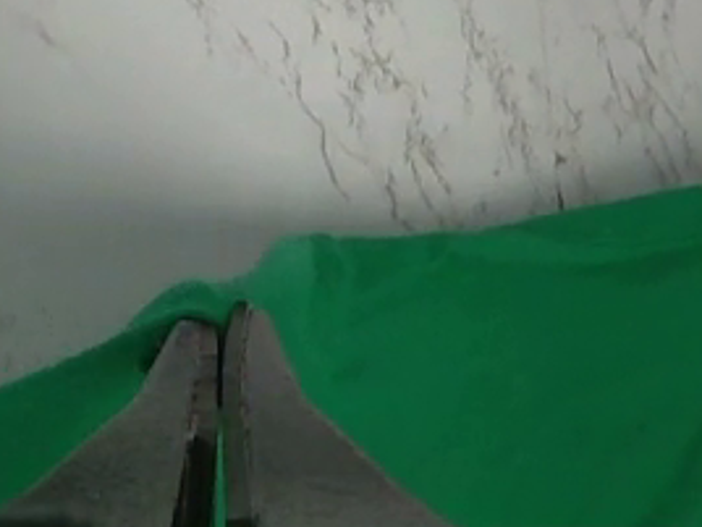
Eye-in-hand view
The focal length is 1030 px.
What's the spatial distance between the surface at <603, 462> and the surface at <645, 323>?
a. 26 mm
b. 58 mm
c. 279 mm
d. 127 mm
b
distance camera the surface at <635, 300>
a. 419 mm
b. 198 mm
a
What is the depth value of the surface at <603, 462>?
a. 427 mm
b. 904 mm
c. 96 mm
d. 202 mm
a
What's the camera's distance to the surface at <271, 72>?
a. 562 mm
b. 363 mm
b
Calculate the distance from the surface at <425, 488> to the surface at <635, 300>.
a. 40 mm
b. 113 mm
c. 68 mm
b
depth from camera for the surface at <425, 488>
a. 195 mm
b. 386 mm
b
